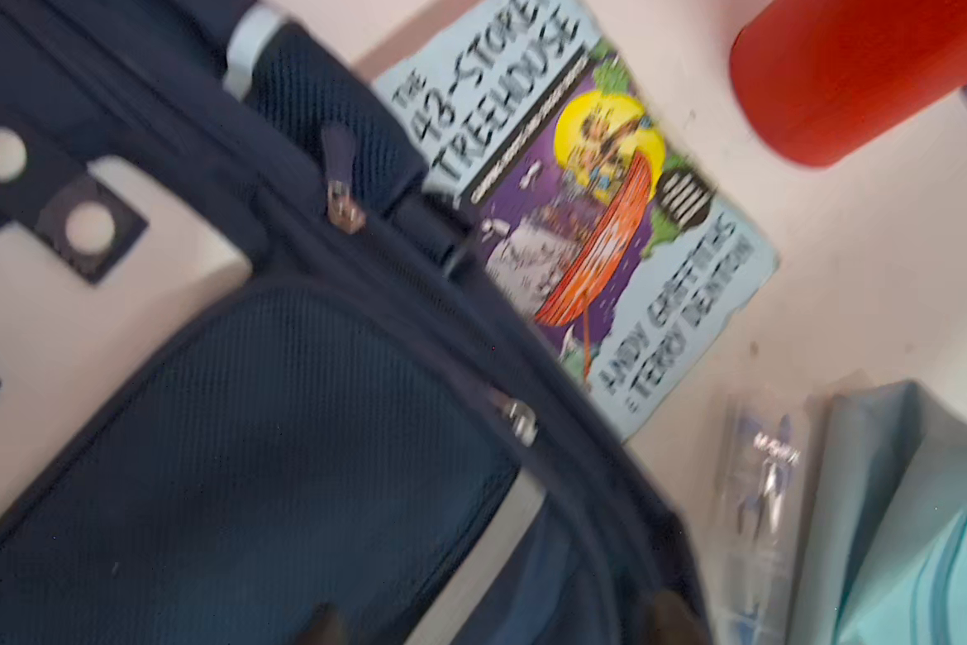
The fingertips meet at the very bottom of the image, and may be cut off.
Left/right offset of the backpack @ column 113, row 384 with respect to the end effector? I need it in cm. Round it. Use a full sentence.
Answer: The side offset from the fingertips to the backpack @ column 113, row 384 works out to 10 cm to the left.
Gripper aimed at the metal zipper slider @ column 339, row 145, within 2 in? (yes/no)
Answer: no
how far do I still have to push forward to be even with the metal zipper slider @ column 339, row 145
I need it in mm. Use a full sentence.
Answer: The metal zipper slider @ column 339, row 145 lies ahead of the gripper tips, along the gripper axis, by 136 mm.
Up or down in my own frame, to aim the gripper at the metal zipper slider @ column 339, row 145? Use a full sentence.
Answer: In gripper coordinates, the vertical direction toward the metal zipper slider @ column 339, row 145 is up.
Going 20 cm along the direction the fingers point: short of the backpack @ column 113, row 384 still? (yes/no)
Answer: no
